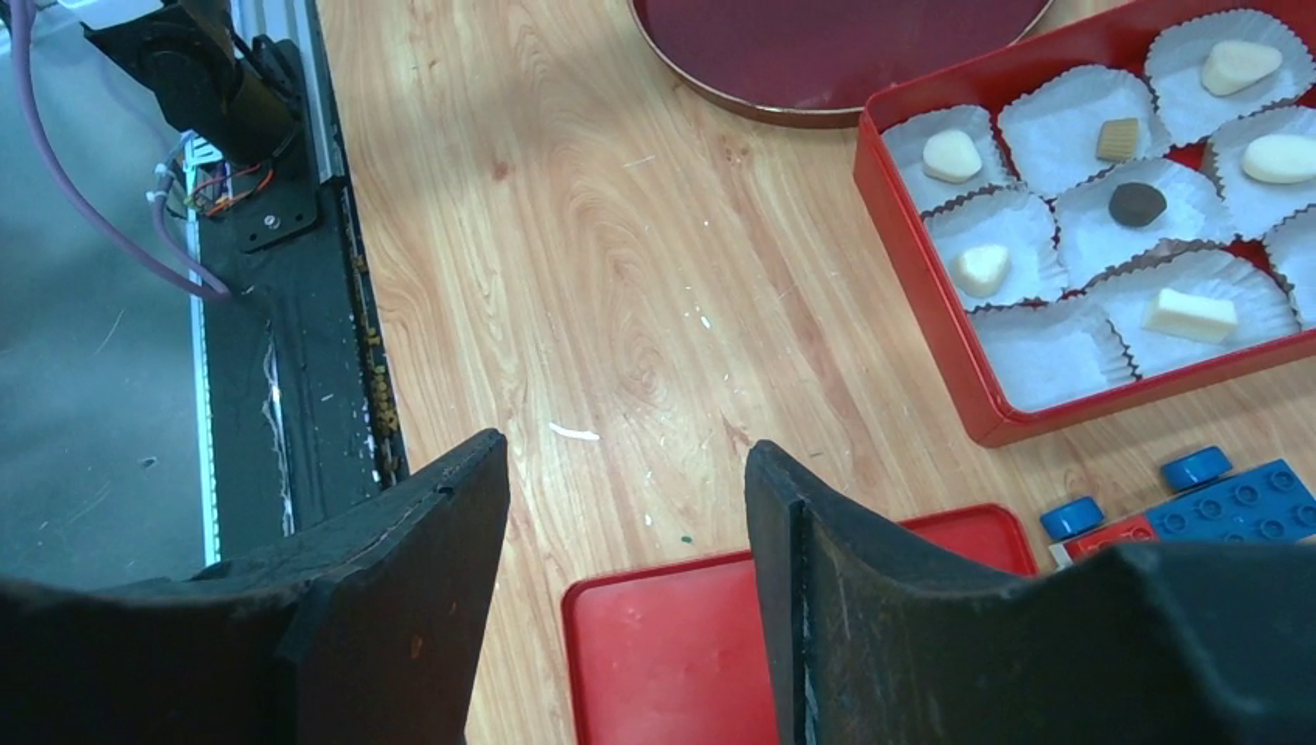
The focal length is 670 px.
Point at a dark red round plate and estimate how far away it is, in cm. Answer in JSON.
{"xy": [787, 61], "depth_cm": 46.0}
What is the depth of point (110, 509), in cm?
46.1
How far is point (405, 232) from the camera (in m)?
0.488
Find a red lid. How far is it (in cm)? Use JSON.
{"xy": [664, 629], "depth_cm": 36.4}
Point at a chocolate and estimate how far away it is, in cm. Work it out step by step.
Location: (1135, 200)
Edge pixels: (1118, 186), (1153, 221)
Size in pixels = √((1153 − 1118)² + (221 − 186)²) = 49 px
Actual size ≈ 2.7 cm
Depth = focal length × actual size / size in pixels = 670 × 2.7 / 49 = 36.9 cm
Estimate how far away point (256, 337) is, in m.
0.481
